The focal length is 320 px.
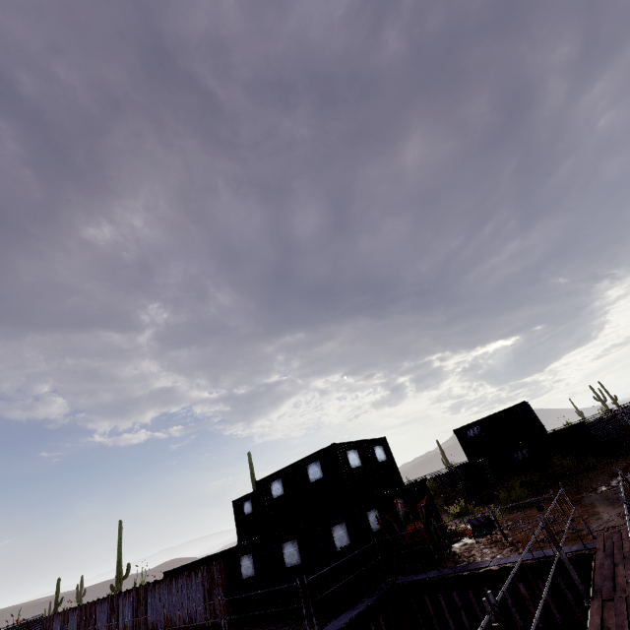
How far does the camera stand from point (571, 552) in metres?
8.36

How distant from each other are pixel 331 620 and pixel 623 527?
29.0ft

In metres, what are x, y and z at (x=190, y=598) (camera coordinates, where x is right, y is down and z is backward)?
(-6.06, 13.78, -15.34)

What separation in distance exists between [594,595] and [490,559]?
15.7 feet

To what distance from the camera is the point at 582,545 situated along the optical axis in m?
8.48

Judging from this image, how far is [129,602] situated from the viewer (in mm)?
19047

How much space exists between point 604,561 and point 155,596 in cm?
2101

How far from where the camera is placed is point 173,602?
1612 cm

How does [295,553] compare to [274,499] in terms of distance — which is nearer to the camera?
[295,553]

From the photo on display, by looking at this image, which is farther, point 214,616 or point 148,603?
point 148,603

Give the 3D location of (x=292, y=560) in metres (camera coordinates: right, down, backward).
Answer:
(-0.84, 9.27, -11.89)

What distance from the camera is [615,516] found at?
9.74 meters

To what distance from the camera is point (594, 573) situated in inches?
271

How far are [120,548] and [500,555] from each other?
48032mm

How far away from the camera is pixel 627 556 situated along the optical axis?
271 inches

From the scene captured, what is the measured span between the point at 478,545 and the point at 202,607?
1273cm

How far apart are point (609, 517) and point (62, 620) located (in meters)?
37.9

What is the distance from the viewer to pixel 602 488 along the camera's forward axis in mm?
14586

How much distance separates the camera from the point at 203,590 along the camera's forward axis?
584 inches

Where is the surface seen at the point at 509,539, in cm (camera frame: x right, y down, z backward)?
(688, 796, -1115)

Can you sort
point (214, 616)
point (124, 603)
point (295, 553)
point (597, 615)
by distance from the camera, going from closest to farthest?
point (597, 615) → point (295, 553) → point (214, 616) → point (124, 603)

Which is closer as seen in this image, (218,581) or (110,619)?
(218,581)

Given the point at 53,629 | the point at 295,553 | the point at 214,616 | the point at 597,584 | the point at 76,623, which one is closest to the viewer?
the point at 597,584
